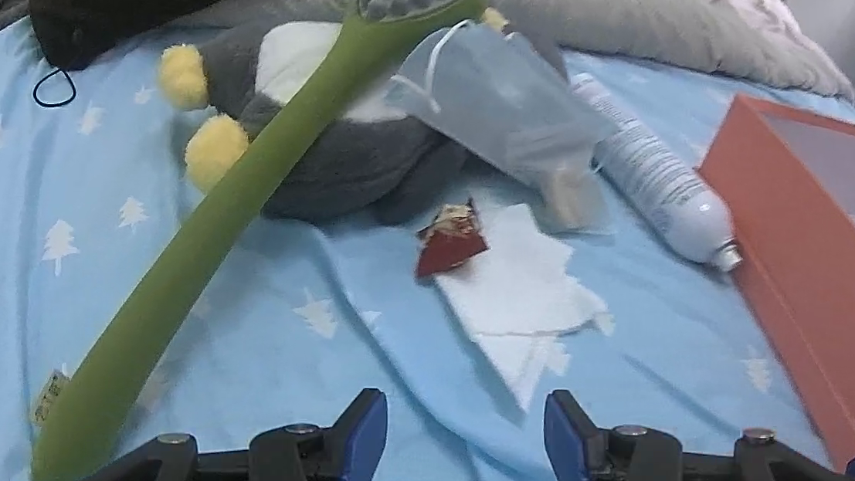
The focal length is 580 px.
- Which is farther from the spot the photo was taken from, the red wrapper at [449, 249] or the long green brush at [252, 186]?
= red wrapper
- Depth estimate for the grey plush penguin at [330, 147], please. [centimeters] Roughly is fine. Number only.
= 34
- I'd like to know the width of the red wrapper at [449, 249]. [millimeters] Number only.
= 40
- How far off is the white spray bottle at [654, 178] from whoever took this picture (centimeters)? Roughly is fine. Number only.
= 46
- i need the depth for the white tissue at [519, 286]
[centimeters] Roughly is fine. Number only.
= 38
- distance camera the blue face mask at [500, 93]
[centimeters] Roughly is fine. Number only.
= 39
